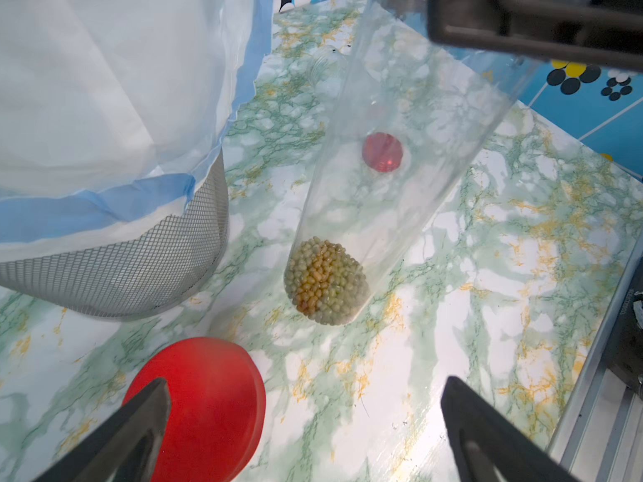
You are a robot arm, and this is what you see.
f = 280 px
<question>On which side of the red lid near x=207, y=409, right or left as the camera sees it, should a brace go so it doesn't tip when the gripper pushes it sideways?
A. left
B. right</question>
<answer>A.</answer>
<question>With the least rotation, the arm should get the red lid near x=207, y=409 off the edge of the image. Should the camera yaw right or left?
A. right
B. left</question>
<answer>A.</answer>
